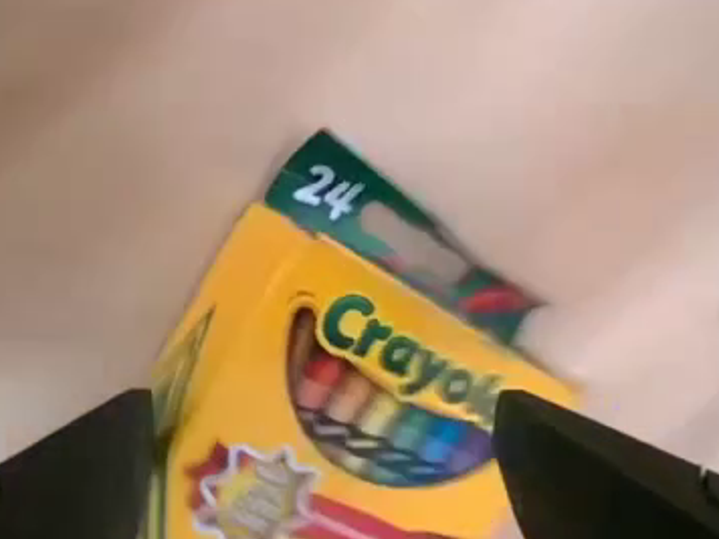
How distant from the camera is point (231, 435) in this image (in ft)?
0.39

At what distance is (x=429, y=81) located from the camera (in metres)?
0.13

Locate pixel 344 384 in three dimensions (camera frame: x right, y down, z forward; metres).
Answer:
(-0.003, 0.023, 0.129)

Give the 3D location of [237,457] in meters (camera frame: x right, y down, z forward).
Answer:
(-0.023, 0.036, 0.121)

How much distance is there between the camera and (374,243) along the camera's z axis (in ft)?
0.43

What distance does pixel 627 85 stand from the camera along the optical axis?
148 millimetres

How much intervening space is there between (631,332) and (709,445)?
0.05 m

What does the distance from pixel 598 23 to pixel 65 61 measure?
0.10 meters

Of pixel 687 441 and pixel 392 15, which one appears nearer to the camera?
pixel 392 15

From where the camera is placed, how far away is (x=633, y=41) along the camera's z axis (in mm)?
146

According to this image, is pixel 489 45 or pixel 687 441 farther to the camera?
pixel 687 441

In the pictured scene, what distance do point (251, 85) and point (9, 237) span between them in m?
0.05

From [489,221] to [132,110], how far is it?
0.249 feet

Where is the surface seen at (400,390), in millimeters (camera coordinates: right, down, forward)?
(8, 25, 135)

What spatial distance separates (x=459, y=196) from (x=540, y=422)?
58 millimetres

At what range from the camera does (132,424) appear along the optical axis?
0.09 metres

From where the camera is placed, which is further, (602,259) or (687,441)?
(687,441)

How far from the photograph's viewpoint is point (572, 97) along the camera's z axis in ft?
0.47

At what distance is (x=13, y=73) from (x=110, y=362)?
0.172 feet

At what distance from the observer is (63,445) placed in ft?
0.26

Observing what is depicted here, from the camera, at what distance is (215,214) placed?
0.388 ft

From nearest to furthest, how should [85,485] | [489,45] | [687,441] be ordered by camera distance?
[85,485], [489,45], [687,441]

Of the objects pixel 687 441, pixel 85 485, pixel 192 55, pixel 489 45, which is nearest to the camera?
pixel 85 485
